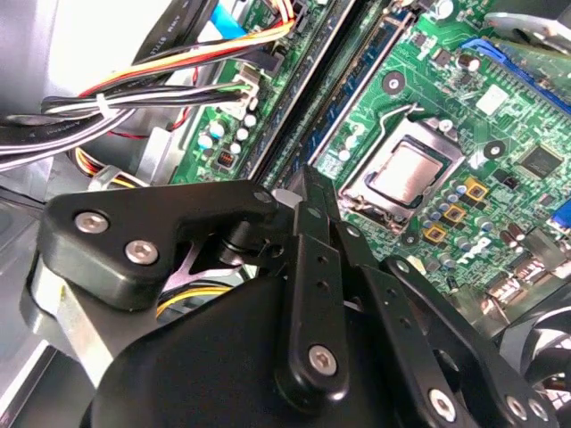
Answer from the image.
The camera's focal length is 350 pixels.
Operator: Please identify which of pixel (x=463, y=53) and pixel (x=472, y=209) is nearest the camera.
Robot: Pixel (x=463, y=53)
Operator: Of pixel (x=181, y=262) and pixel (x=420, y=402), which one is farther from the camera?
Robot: Pixel (x=181, y=262)
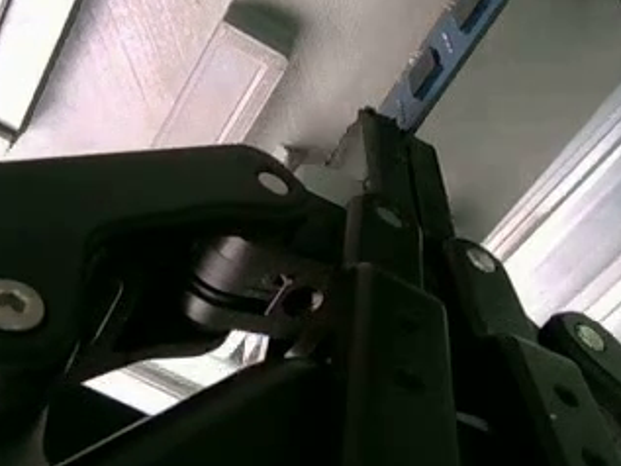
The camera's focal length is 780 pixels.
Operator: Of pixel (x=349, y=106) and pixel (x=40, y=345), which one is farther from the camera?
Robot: Pixel (x=349, y=106)
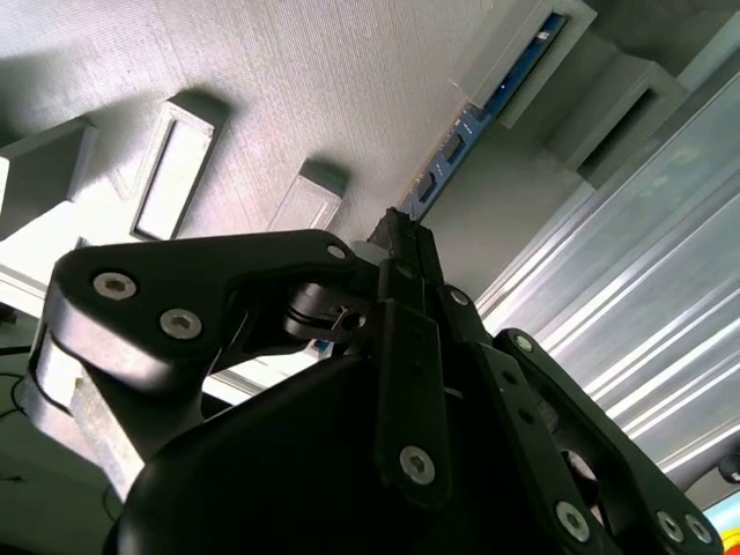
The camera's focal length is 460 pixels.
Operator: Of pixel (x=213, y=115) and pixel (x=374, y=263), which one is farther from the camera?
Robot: Pixel (x=213, y=115)
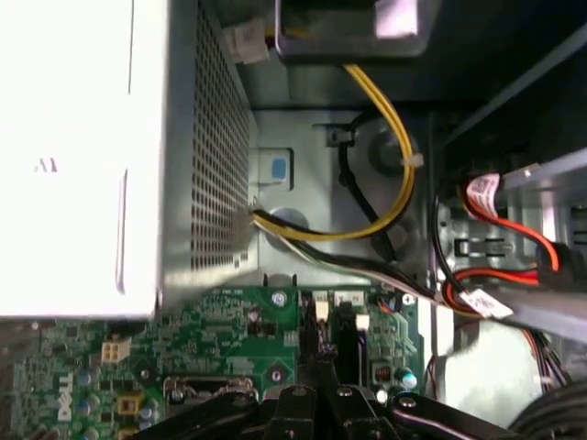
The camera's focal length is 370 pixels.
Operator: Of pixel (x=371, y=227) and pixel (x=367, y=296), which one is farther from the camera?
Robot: Pixel (x=367, y=296)
